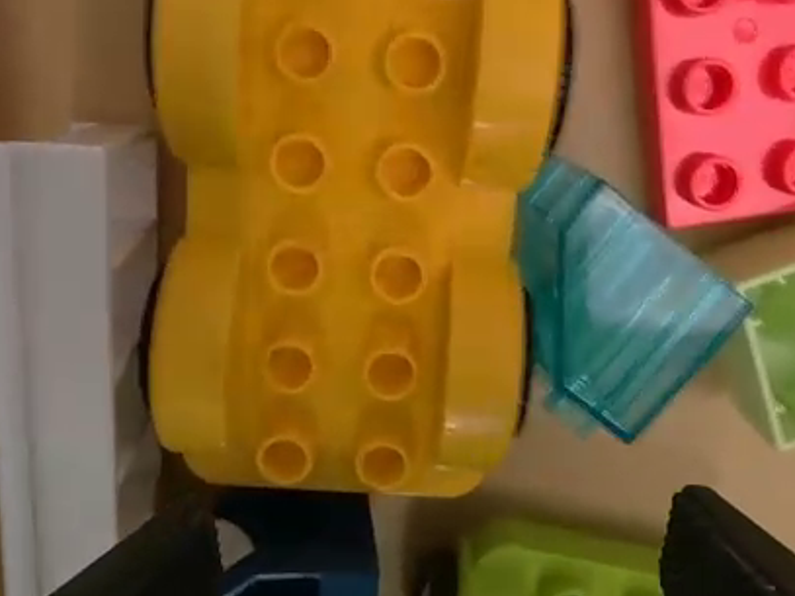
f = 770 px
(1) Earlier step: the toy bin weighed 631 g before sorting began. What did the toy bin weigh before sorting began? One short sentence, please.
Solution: The toy bin weighed 631 g.
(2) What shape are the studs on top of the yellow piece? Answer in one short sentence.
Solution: They are round, hollow cylinders.
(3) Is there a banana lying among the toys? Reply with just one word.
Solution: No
(4) How far must you still advance to be level with the white block seen at x=75, y=348? A rough figure will do.
Solution: Approximately 0.02m.
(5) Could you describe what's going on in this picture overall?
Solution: Several colourful plastic toy bricks lie on a tan surface, seen close up from above. A yellow wheeled vehicle base with studs takes up the middle, surrounded by white, red, green, dark blue and see-through teal pieces. Two dark gripper fingers poke in at the bottom corners.
